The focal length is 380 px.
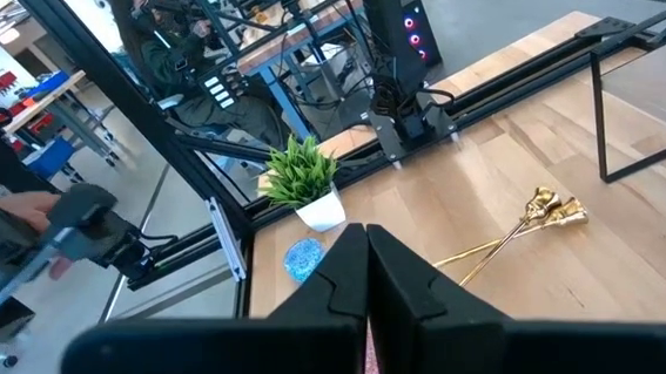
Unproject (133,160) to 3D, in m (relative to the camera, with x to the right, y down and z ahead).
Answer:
(-2.352, -0.321, 4.460)

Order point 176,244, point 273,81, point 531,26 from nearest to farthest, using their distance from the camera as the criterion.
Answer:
1. point 176,244
2. point 273,81
3. point 531,26

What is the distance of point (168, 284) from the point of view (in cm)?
221.8

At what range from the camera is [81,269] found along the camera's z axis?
9.872ft

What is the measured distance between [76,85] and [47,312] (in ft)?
10.71

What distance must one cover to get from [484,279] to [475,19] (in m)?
2.94

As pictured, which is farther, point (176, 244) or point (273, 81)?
point (273, 81)

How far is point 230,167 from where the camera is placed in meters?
0.69

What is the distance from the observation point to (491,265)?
0.45 m

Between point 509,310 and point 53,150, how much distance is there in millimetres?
4610

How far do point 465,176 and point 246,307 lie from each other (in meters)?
0.39

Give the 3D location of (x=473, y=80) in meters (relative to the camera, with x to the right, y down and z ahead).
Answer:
(0.277, -0.211, 0.743)

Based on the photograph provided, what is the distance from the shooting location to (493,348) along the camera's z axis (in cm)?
4.0

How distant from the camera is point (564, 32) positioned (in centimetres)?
71.0

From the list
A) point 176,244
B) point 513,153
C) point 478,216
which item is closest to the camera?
point 478,216

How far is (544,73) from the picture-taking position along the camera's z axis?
2.070 feet

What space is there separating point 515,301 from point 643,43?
1.541ft

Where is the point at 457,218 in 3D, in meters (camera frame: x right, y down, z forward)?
(0.169, 0.043, 0.521)

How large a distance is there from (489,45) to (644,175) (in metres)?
2.34

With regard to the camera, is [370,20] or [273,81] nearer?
[370,20]

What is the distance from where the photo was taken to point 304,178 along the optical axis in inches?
22.19

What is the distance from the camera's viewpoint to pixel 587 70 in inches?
23.84

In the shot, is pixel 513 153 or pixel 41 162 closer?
pixel 513 153
